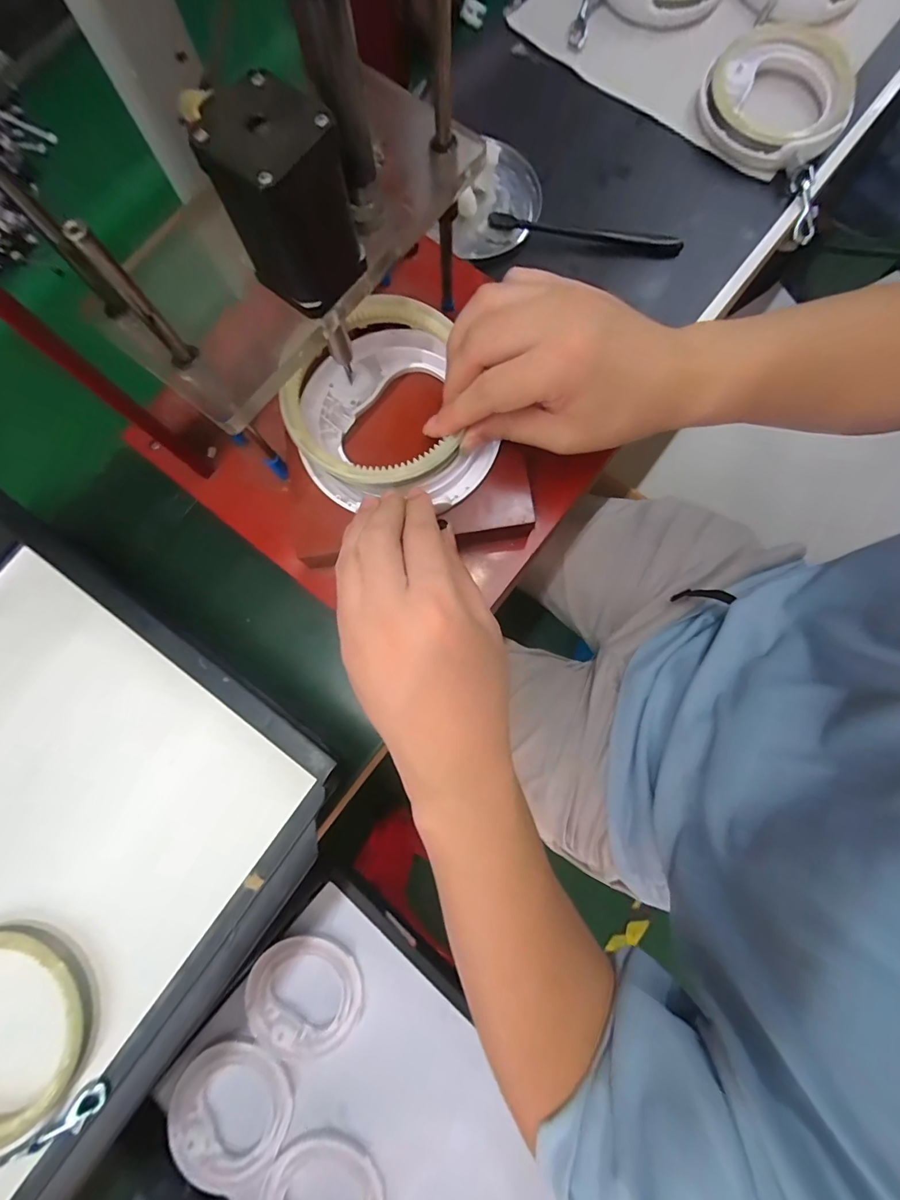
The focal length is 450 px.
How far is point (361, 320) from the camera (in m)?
0.276
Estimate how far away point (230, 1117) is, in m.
0.495
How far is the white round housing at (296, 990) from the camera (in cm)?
51.6
